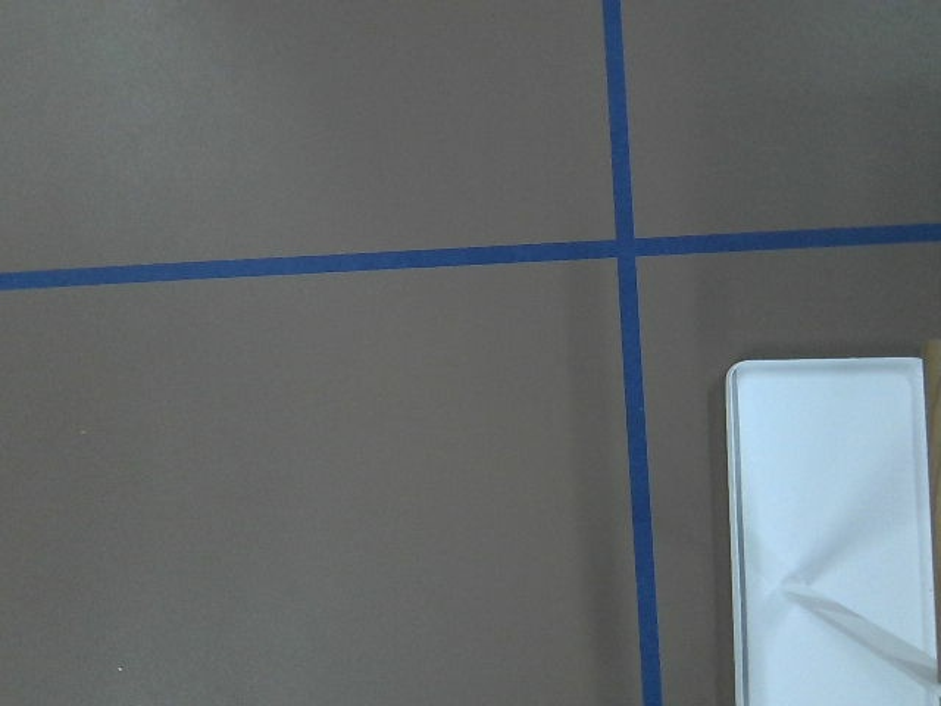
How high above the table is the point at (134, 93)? 0.0 inches
